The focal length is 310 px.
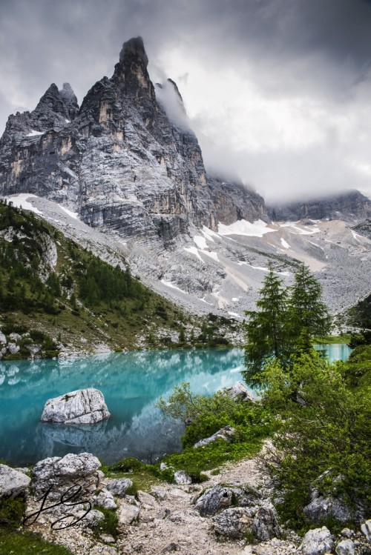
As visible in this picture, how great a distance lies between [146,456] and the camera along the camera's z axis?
66.0 ft

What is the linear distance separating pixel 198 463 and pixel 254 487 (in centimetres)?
458

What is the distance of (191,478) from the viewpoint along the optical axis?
13.2 metres

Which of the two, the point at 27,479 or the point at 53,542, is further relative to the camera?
the point at 27,479

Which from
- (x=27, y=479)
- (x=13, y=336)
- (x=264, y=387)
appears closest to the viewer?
(x=27, y=479)

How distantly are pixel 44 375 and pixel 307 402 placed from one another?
50924 millimetres

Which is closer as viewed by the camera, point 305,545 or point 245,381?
point 305,545

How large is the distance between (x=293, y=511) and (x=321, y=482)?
1623 mm

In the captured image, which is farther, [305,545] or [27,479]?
[27,479]

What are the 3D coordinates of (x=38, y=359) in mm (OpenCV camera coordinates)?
(-31027, 17438, 64938)

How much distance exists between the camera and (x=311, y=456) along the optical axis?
7812 millimetres

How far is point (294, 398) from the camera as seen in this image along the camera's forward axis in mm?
16906

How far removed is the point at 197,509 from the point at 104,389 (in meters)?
35.3

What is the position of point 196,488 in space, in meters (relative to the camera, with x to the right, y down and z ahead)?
(0.42, 8.34, 12.09)

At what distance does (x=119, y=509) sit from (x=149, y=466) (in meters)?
6.04

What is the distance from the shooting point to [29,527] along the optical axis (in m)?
7.96

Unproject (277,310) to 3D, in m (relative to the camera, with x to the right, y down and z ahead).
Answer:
(7.45, 2.65, 24.94)

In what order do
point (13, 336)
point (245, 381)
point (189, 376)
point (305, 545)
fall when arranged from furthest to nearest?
point (13, 336) → point (189, 376) → point (245, 381) → point (305, 545)

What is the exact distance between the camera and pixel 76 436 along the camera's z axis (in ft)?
83.0

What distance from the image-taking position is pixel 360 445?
6.98m

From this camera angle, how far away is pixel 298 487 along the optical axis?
820 centimetres

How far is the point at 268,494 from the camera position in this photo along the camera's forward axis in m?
9.90

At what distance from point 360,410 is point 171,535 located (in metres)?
6.31
